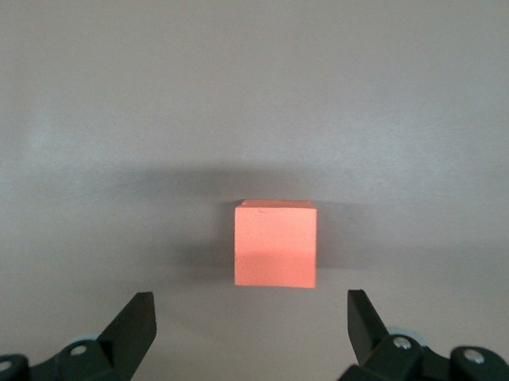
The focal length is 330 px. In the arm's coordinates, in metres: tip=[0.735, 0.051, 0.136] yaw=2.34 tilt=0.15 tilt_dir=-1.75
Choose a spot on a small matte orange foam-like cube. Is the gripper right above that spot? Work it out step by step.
Small matte orange foam-like cube: at (276, 230)
Where the gripper would land: (267, 260)
Error right in the image ≈ 0.006 m
Error up in the image ≈ 0.022 m
Image right, in the arm's axes = (cos(yaw), sin(yaw)) = (cos(2.34), sin(2.34)) = (-0.696, 0.718)
Image up, in the arm's axes = (-sin(yaw), cos(yaw)) = (-0.718, -0.696)
Move = error right × image right + error up × image up = 0.006 × (-0.696, 0.718) + 0.022 × (-0.718, -0.696) = (-0.020, -0.011) m
Goal = tip + move = (0.735, 0.051) + (-0.020, -0.011) = (0.715, 0.040) m
Distance to move = √((-0.020)² + (-0.011)²) = 0.023 m
Lined up (within 0.02 m)? 0.023 ≥ 0.02, so no
